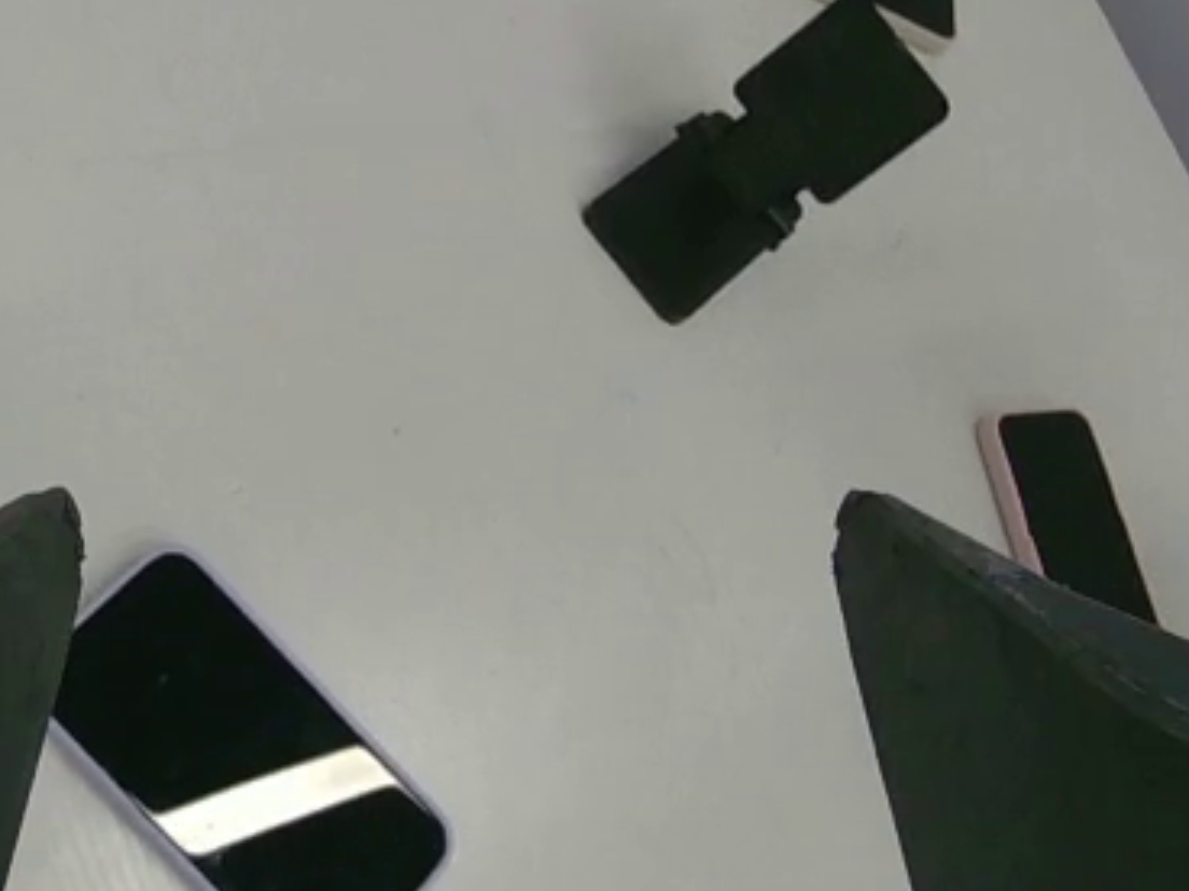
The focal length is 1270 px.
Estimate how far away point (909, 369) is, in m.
0.64
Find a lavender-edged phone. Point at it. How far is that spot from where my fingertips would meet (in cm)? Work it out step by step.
Where the fingertips would meet: pixel (455, 521), depth ≈ 14.9 cm
Lavender-edged phone: pixel (247, 769), depth ≈ 42.3 cm
Forward = object depth - fingertip depth = 42.3 - 14.9 = 27.4 cm
Right of the fingertips ≈ -7.3 cm
Down from the fingertips ≈ 11.5 cm
Total distance = sqrt(forward^2 + right^2 + down^2) = sqrt(27.4^2 + (-7.3)^2 + 11.5^2) = 30.6 cm
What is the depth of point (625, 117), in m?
0.62
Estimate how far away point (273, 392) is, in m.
0.49
